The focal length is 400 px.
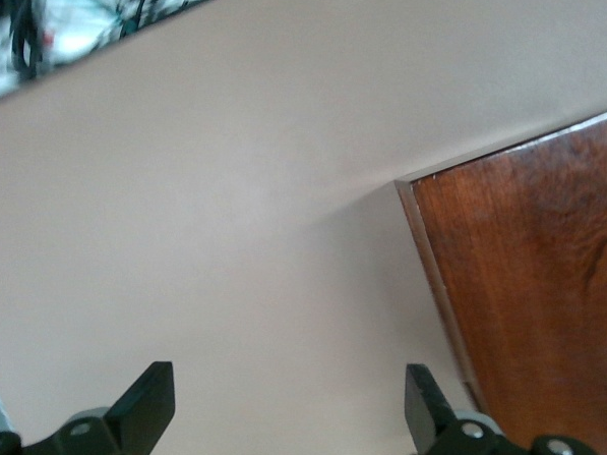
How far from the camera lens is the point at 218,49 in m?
0.625

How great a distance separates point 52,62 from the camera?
0.662 m

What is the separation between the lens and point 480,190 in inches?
15.09

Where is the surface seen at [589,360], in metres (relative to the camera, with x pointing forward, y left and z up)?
(0.386, -0.290, -0.135)

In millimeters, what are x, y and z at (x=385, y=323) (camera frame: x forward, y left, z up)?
(634, -134, -156)

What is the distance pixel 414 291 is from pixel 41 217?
0.661m

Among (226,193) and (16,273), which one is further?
(16,273)

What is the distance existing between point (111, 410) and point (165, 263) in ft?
1.951

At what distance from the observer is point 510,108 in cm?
56.7

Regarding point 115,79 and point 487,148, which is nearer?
point 487,148

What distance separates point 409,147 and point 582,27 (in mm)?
282

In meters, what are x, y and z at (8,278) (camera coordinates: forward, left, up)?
(0.735, 0.544, -0.094)

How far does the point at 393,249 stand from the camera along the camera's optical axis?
61.8 cm

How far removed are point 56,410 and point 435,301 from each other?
0.735 meters

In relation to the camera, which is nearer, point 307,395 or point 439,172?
point 439,172

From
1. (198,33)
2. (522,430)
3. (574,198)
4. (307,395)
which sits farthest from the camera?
(307,395)

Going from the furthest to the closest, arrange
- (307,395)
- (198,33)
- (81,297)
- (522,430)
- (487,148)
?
(81,297), (307,395), (198,33), (487,148), (522,430)

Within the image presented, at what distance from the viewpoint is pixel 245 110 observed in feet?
2.066

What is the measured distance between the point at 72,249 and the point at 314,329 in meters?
0.452

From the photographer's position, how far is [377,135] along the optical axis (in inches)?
23.69

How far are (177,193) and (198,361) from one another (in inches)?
11.67

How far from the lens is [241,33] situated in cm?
61.6

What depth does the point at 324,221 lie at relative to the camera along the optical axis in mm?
631
